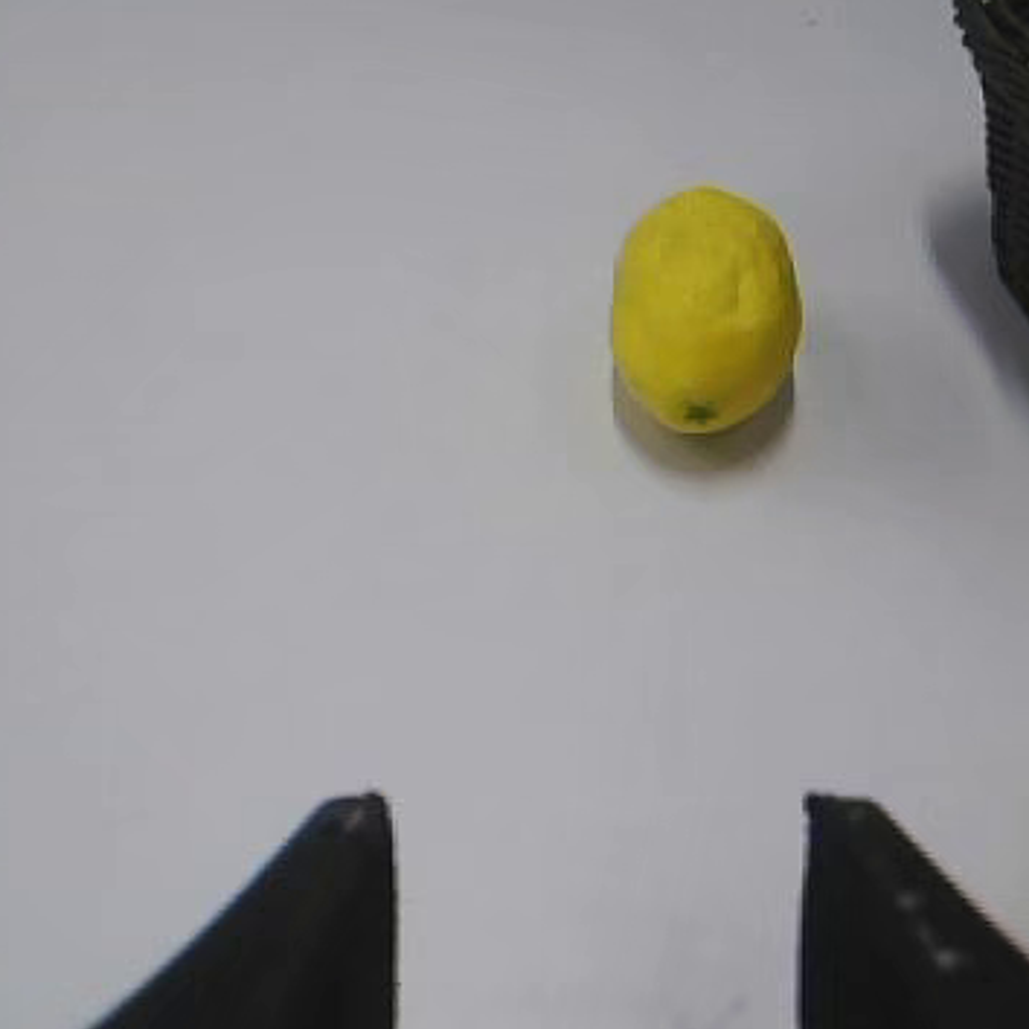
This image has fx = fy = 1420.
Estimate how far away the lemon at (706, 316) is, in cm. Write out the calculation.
Actual span ≈ 7.4 cm
Endpoints: (706, 187), (706, 431)
Apparent span = 431 - 187 = 244 px
Depth = focal length · actual span / apparent span = 1420 · 7.4 / 244 = 43.1 cm
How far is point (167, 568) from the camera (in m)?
0.408
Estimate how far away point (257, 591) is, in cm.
40.4
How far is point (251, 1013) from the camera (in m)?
0.084
